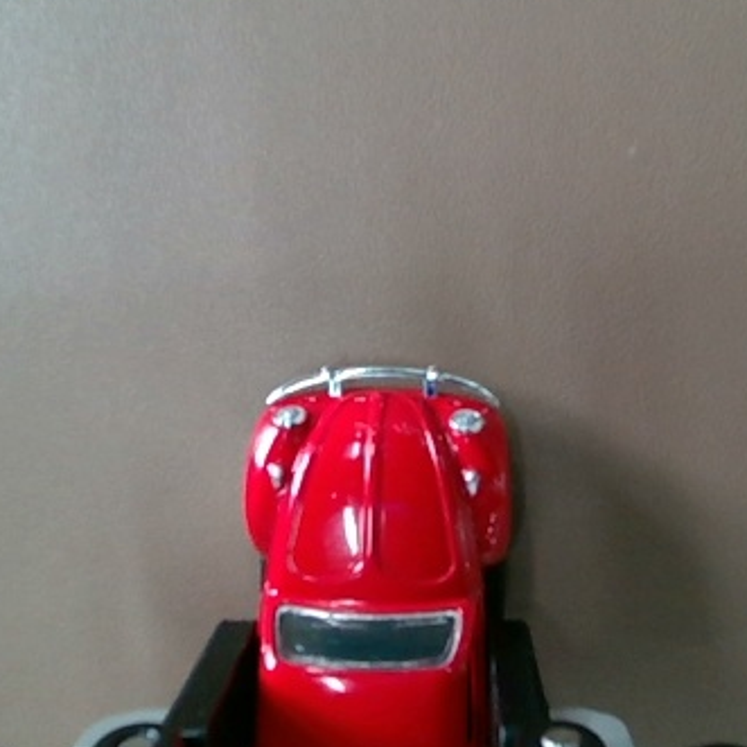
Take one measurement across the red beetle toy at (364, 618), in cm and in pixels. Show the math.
Actual size ≈ 3.3 cm
Opposite edges: (260, 618), (486, 618)
Size in the image = 486 − 260 = 226 px
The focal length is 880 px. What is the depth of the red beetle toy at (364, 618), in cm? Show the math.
Distance = focal length × actual size / size in the image = 880 × 3.3 / 226 = 12.8 cm
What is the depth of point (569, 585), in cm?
16.8
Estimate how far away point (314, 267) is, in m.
0.167
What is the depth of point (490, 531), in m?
0.138
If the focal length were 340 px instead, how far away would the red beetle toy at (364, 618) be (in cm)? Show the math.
Distance = focal length × actual size / size in the image = 340 × 3.3 / 226 = 5.0 cm
